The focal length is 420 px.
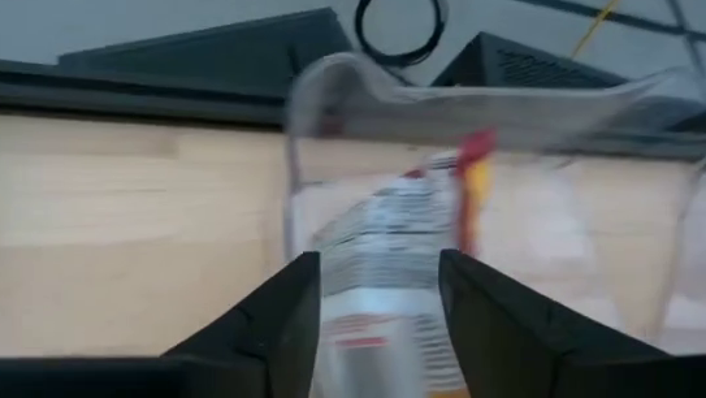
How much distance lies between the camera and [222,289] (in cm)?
20.8

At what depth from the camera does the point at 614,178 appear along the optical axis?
1.117 ft

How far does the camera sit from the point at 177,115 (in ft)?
0.722

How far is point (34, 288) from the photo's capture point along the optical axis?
0.583ft

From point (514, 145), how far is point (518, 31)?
1.611 metres

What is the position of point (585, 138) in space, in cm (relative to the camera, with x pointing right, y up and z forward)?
(17.5, 4.6, 32.2)

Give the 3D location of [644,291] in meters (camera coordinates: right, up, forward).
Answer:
(0.214, -0.068, 0.316)

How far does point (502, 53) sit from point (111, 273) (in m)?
0.742

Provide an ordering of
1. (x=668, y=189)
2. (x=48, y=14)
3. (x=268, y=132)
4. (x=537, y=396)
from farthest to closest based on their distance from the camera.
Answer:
(x=48, y=14)
(x=668, y=189)
(x=268, y=132)
(x=537, y=396)

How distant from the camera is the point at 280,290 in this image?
0.081m

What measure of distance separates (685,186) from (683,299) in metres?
0.104

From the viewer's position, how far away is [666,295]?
12.71 inches

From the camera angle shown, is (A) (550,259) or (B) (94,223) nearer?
(B) (94,223)

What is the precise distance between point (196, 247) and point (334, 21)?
62.9cm

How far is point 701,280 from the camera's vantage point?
0.343 meters

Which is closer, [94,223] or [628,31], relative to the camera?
[94,223]

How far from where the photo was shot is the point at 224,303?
20.6 cm

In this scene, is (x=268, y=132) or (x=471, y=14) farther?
(x=471, y=14)

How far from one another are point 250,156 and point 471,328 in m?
0.175

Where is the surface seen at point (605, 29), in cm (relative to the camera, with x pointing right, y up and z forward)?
(113.3, 76.4, 190.7)

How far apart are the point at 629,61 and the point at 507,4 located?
0.654 meters

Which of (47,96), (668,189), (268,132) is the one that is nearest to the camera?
(47,96)

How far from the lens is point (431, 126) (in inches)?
10.91
